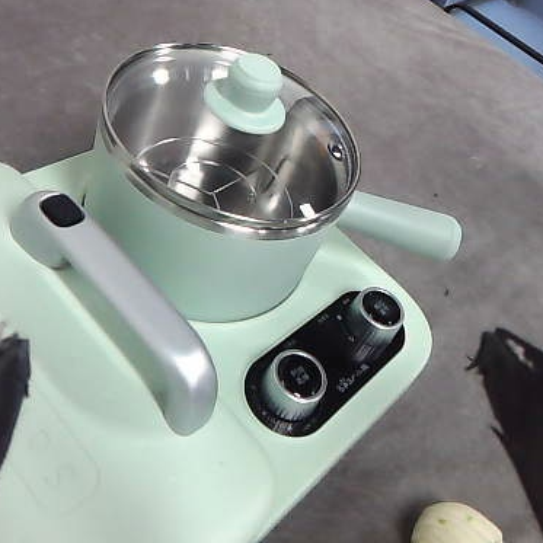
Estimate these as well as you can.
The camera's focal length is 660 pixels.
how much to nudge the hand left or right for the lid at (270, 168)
0.7 cm to the right
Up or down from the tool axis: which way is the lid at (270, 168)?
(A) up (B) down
B
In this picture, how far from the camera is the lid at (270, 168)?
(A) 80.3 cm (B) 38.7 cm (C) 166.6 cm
B
